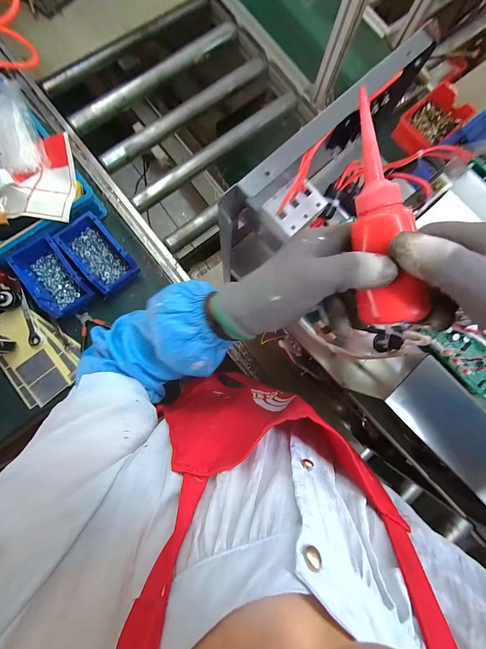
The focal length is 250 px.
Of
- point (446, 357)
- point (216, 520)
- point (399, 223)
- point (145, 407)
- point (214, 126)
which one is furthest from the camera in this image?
point (214, 126)

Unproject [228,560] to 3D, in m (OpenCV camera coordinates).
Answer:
(-0.008, 0.129, 0.138)

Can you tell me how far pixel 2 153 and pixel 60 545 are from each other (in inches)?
30.55

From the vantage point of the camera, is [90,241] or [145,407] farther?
[90,241]

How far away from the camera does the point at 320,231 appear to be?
198mm

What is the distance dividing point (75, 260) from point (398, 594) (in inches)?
26.68

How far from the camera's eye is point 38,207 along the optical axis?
544mm

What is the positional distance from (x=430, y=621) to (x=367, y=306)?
0.608ft

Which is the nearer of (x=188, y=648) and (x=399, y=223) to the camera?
(x=188, y=648)

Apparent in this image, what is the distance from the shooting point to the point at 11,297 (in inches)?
22.60

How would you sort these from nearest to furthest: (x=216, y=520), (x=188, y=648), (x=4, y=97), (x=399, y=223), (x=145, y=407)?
(x=188, y=648)
(x=216, y=520)
(x=399, y=223)
(x=145, y=407)
(x=4, y=97)

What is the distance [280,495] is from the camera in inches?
6.94

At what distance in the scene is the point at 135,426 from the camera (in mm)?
232

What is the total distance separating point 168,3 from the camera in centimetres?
81.2

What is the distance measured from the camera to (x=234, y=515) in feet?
0.530

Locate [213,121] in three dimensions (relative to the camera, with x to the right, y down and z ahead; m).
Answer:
(-0.166, -1.144, 1.424)

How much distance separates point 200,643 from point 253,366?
0.541 meters

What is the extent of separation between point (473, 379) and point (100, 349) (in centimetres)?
48.3

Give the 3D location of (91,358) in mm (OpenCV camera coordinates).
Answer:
(-165, 36, 275)

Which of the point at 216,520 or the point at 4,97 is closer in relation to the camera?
the point at 216,520

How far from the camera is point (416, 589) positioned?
0.149 m

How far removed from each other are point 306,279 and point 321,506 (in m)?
0.159

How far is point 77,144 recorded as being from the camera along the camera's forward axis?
0.698 m
